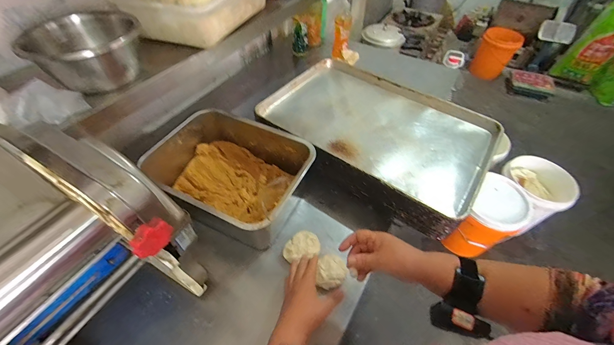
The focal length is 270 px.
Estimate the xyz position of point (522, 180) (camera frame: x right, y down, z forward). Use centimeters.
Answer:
(119.2, 4.2, 150.3)

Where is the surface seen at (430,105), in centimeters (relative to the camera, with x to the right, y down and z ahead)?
(38.6, -21.1, 84.9)

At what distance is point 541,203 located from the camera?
133.3cm

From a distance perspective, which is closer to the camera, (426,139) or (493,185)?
(426,139)

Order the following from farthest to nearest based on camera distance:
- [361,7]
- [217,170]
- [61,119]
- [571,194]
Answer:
[361,7]
[571,194]
[217,170]
[61,119]

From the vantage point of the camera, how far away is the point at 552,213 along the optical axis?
1341 millimetres

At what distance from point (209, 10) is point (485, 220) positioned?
4.356ft

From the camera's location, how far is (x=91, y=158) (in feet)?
1.049

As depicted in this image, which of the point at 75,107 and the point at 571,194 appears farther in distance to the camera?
the point at 571,194

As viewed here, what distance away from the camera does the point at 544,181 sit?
153.1cm

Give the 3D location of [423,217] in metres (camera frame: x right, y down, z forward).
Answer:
(0.262, 0.102, 0.612)

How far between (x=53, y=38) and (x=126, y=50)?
0.120 metres

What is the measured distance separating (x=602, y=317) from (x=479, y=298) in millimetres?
119

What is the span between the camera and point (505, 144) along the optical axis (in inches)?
59.52

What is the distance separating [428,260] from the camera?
40.6cm

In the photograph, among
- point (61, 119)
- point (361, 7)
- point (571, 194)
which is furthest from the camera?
point (361, 7)

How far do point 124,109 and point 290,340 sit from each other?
33.18 inches

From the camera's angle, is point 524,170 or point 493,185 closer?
point 493,185

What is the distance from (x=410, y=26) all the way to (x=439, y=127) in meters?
1.973

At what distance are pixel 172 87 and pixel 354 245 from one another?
84.4cm

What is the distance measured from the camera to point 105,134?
0.825m

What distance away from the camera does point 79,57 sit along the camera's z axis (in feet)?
1.537

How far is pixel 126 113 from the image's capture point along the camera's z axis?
2.819 feet
